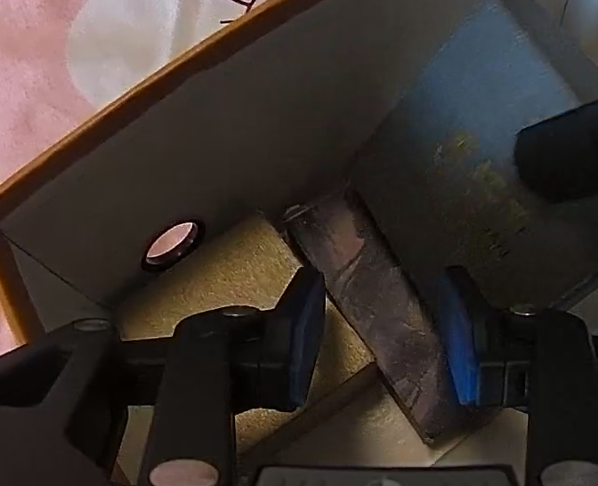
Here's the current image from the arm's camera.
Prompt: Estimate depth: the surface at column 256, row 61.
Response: about 0.146 meters

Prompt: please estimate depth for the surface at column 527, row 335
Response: about 0.100 meters

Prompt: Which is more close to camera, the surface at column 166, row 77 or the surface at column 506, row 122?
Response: the surface at column 166, row 77

